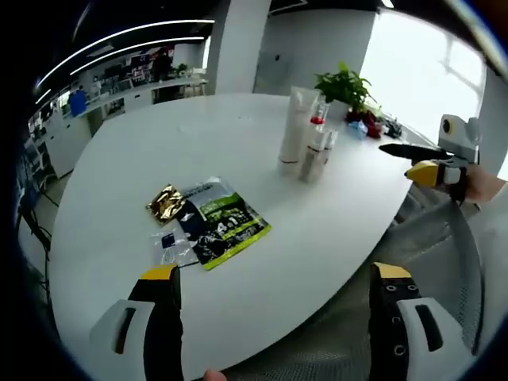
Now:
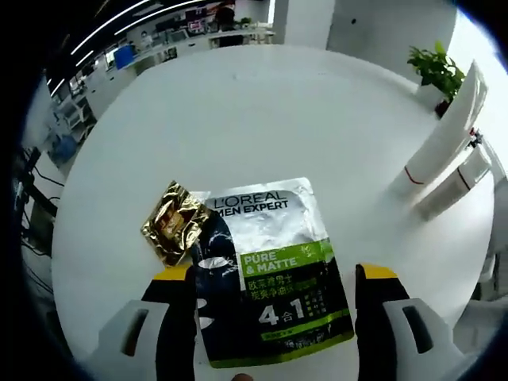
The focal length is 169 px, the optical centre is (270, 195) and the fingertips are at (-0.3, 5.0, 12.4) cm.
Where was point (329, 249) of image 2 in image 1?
[237, 195]
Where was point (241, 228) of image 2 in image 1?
[197, 198]
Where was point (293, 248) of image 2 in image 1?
[221, 198]
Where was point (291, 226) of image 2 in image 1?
[219, 192]
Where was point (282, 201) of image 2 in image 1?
[212, 185]
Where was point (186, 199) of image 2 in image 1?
[175, 193]
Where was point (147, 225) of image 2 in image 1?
[150, 204]
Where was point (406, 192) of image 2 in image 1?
[288, 171]
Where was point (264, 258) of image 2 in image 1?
[210, 205]
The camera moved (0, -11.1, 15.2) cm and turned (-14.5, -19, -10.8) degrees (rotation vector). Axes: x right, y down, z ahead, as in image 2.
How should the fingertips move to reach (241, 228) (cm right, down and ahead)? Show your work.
Same point in image 1: (197, 198)
Lens distortion: small
With the camera's turn undone = (197, 198) rotated by (14.5, 19, 10.8) degrees = (260, 148)
Shift in y = 148 − 228 = -80 px
Pixels from centre = 148 − 195 = -47 px
Depth = (focal length × move down − pixels from centre × move ahead) ÷ shift = (169 × (-11.1) − (-47) × 15.2) ÷ (-80) = (-1875.9 − (-714.4)) ÷ (-80) = -1161.5 ÷ (-80) = 14.5 cm
Right of the camera = (x − centre x) × depth ÷ focal length = (241 − 270) × 14.5 ÷ 169 = -2.5 cm
Down from the camera = (y − centre y) × depth ÷ focal length = (228 − 195) × 14.5 ÷ 169 = 2.8 cm
From the fingertips = (right, down, depth) − fingertips = (-2.5, 2.8, 14.5) − (-0.3, 5.0, 12.4) = (-2.2, -2.2, 2.1) cm
Between the fingers? no
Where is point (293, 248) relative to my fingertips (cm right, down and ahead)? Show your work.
Same point in image 1: (221, 198)
Lens distortion: small
With the camera's turn undone = (221, 198) rotated by (14.5, 19, 10.8) degrees = (282, 151)
Shift in y = 151 − 248 = -97 px
Pixels from centre = 151 − 195 = -44 px
Depth = (focal length × move down − pixels from centre × move ahead) ÷ shift = (169 × (-11.1) − (-44) × 15.2) ÷ (-97) = (-1875.9 − (-668.8)) ÷ (-97) = -1207.1 ÷ (-97) = 12.4 cm
Right of the camera = (x − centre x) × depth ÷ focal length = (293 − 270) × 12.4 ÷ 169 = 1.7 cm
Down from the camera = (y − centre y) × depth ÷ focal length = (248 − 195) × 12.4 ÷ 169 = 3.9 cm
From the fingertips = (right, down, depth) − fingertips = (1.7, 3.9, 12.4) − (-0.3, 5.0, 12.4) = (2.0, -1.1, 0.0) cm
Between the fingers? maybe
